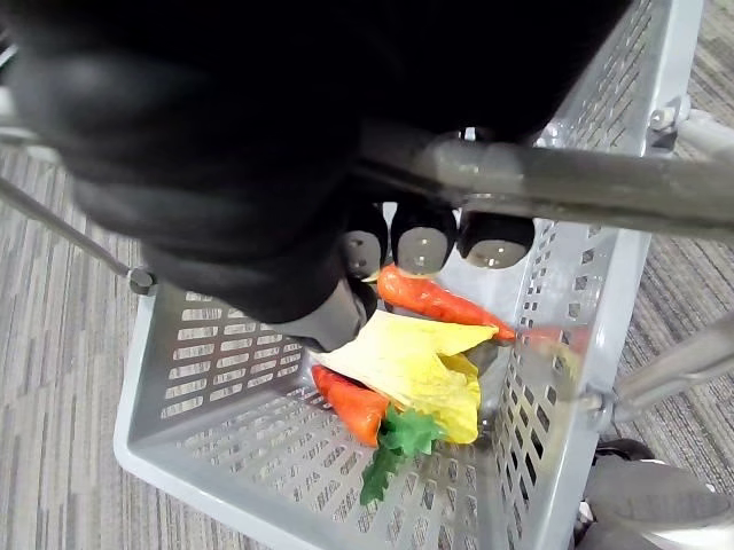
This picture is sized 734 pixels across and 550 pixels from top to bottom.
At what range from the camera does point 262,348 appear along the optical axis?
13.11 inches

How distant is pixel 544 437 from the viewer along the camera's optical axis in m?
0.174

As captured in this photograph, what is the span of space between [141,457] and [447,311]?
29.0 cm

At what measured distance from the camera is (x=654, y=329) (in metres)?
0.416

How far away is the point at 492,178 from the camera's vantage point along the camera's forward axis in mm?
65

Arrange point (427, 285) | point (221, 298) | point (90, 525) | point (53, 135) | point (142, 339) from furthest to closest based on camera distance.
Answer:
1. point (90, 525)
2. point (427, 285)
3. point (142, 339)
4. point (221, 298)
5. point (53, 135)

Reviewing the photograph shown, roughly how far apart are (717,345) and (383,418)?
0.265 meters

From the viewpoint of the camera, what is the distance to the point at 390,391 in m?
0.343

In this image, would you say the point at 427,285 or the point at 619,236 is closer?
the point at 619,236

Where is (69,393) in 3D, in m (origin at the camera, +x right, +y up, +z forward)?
(-0.652, -0.239, 0.776)

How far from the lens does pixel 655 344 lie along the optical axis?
1.344 feet

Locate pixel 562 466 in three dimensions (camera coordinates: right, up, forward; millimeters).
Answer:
(87, -76, 147)

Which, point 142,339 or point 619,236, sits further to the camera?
point 142,339

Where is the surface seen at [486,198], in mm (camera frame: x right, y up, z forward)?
(25, 18, 69)

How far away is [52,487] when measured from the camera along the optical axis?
2.299ft

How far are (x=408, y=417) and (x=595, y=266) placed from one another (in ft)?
0.726

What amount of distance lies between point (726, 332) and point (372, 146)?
0.394ft

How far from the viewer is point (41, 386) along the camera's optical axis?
811 mm

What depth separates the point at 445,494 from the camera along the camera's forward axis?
0.273 metres

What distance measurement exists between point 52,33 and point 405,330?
33.7 centimetres

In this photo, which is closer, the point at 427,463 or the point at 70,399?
the point at 427,463

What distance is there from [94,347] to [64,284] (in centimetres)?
25.1

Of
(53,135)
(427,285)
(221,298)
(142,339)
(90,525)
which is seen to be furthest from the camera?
(90,525)
